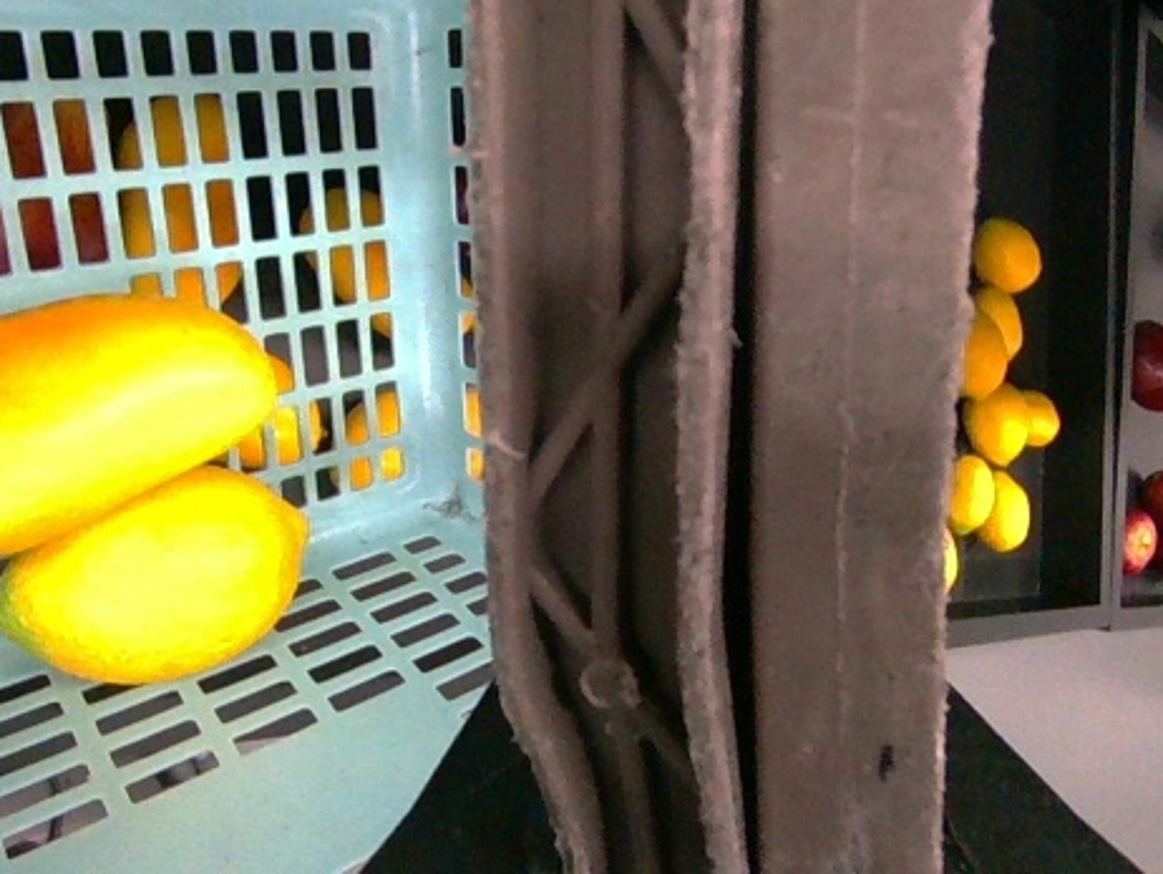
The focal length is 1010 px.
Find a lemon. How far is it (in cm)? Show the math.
Pixel: (179, 578)
Opposite edges: (117, 510), (198, 672)
Apparent size = √((198 - 117)² + (672 - 510)²) = 181 px
Actual size ≈ 5.3 cm
Distance from the camera = focal length × actual size / apparent size = 1010 × 5.3 / 181 = 29.6 cm
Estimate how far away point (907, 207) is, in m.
0.068
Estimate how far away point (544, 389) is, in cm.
7.5
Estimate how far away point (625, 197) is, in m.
0.073
